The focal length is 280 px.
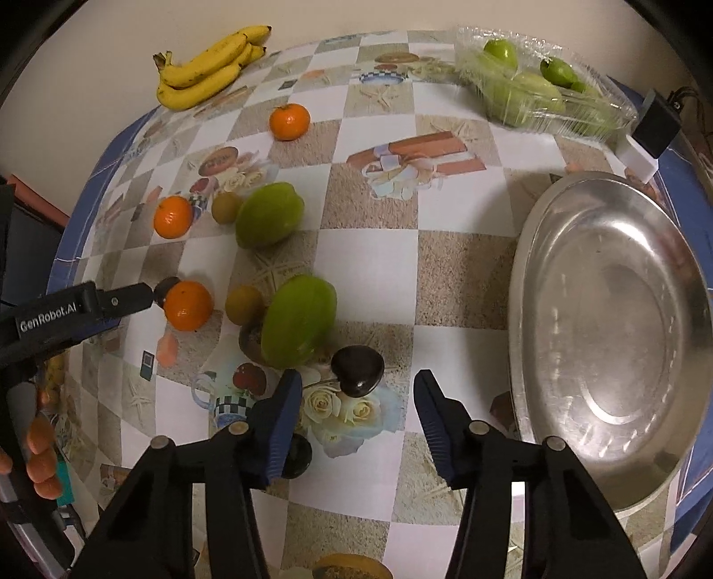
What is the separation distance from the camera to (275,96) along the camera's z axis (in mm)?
239

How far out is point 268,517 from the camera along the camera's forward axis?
5.40 inches

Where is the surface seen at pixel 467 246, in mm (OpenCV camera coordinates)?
(69, -37, 157)

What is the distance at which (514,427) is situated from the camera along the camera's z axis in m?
0.126

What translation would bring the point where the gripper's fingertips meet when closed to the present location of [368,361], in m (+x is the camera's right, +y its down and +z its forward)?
(0.006, -0.009, 0.006)

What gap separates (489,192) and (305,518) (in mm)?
251

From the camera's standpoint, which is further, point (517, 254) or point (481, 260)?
point (481, 260)

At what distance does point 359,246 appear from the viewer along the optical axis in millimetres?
171

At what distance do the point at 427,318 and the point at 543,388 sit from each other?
8.3 cm

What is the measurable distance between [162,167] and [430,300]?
358 mm

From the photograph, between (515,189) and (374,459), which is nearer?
(374,459)

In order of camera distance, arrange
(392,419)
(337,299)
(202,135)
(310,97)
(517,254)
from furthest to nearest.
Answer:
(202,135) → (310,97) → (337,299) → (392,419) → (517,254)

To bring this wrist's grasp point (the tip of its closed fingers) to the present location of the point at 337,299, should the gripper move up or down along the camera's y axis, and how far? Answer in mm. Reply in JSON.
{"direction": "up", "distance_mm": 41}

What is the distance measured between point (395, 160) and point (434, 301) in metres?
0.112

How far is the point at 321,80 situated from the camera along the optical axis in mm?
230

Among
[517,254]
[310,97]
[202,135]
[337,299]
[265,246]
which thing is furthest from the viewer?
[202,135]

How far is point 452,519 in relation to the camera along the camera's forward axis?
0.386 feet

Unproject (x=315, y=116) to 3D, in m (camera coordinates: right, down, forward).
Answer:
(-0.038, -0.180, 0.213)

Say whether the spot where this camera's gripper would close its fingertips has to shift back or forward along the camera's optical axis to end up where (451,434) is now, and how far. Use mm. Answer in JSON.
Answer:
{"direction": "back", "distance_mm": 56}

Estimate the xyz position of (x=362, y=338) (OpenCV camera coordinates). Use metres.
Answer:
(0.004, 0.019, 0.157)

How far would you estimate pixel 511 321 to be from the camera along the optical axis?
0.112 meters

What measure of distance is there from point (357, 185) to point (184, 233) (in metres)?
0.160

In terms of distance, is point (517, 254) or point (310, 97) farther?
point (310, 97)

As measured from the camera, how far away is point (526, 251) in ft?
0.385

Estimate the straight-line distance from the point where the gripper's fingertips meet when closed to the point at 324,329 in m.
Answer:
0.033

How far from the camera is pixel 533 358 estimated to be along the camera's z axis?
12.8 centimetres

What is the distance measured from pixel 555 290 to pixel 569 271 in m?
0.020
